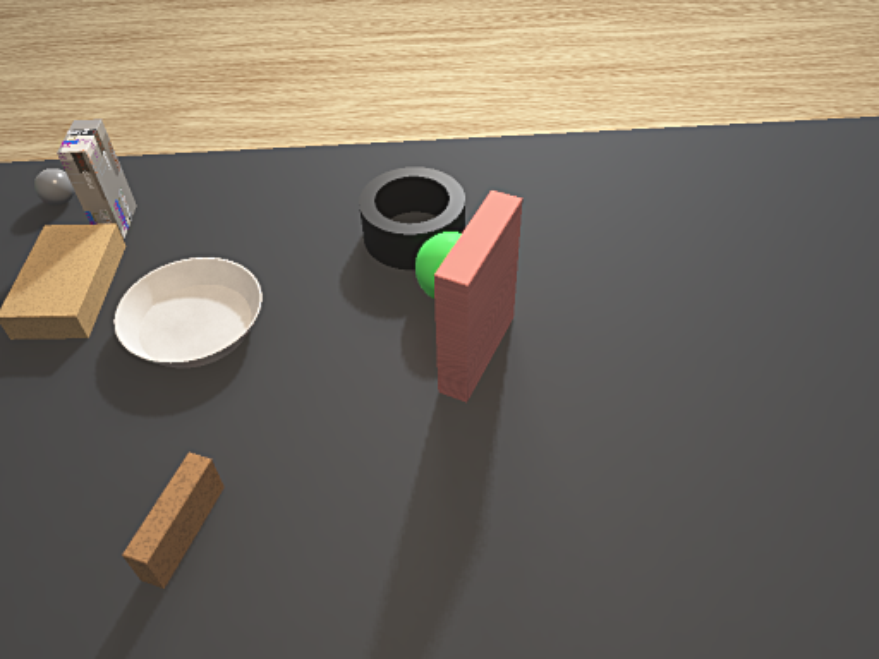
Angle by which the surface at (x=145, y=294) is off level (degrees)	60 deg
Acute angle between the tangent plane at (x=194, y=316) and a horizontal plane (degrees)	0 deg
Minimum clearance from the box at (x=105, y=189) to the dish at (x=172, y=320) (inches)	3.8 in
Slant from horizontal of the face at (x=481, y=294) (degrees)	90 deg
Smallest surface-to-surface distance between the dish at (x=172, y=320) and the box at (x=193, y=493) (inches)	4.2 in
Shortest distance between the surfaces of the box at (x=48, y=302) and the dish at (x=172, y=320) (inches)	1.2 in
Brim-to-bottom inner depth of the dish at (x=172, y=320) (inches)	0.9 in
